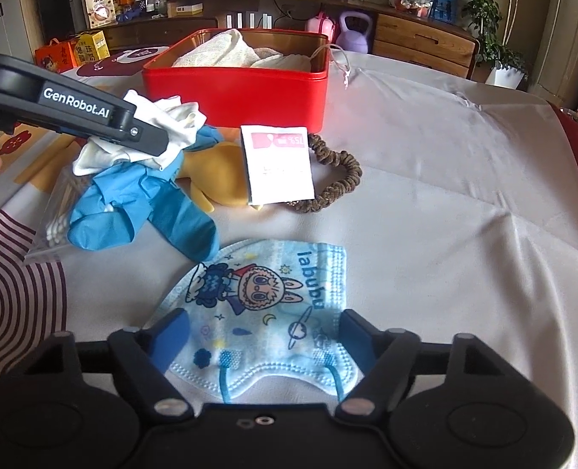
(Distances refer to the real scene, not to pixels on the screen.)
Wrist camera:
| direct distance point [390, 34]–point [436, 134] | 1292 mm |
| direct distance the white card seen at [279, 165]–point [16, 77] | 150 mm |
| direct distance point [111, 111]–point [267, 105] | 170 mm |
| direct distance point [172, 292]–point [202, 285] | 17 mm |
